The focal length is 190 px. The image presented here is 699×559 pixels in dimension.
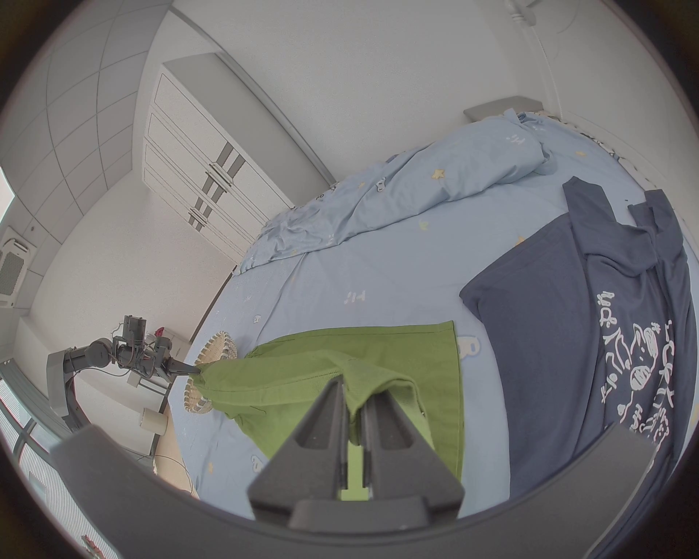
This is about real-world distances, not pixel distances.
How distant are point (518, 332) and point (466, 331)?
6.8cm

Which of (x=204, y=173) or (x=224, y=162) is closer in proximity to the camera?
(x=224, y=162)

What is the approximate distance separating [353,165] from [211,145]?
1085 millimetres

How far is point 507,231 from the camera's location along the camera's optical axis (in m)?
0.269

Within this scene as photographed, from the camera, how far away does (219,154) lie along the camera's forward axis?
1.007 m

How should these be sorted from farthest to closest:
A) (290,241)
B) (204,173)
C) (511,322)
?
1. (204,173)
2. (290,241)
3. (511,322)

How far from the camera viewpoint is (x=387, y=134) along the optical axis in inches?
44.00

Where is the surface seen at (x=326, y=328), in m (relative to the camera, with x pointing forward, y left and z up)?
(0.378, 0.047, -0.099)

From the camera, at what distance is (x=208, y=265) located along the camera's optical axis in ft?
7.451

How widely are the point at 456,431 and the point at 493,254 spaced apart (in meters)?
0.264

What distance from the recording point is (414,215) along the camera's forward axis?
0.456 meters

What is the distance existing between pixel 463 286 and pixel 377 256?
215 millimetres

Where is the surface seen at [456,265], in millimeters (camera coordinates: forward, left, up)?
(299, -186, 26)

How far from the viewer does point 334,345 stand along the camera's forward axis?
33.6 centimetres

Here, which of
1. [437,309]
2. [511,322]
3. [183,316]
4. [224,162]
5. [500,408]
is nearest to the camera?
[500,408]

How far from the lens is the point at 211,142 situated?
92.6 cm

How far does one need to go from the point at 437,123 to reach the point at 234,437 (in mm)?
1756

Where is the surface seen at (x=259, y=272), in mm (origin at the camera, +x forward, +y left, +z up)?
(907, 453, 42)

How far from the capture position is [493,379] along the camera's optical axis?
6.83 inches

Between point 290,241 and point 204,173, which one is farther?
point 204,173

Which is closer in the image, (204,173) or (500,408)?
(500,408)

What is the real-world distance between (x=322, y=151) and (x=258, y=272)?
3.699ft

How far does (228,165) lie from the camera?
3.520ft
